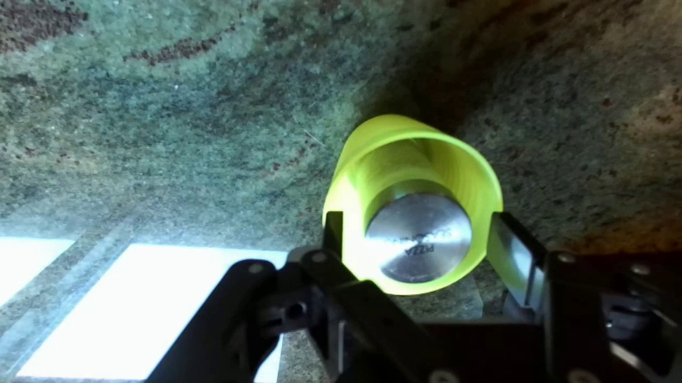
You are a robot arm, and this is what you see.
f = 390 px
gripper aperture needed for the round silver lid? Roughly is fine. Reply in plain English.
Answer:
It measures about 0.04 m.
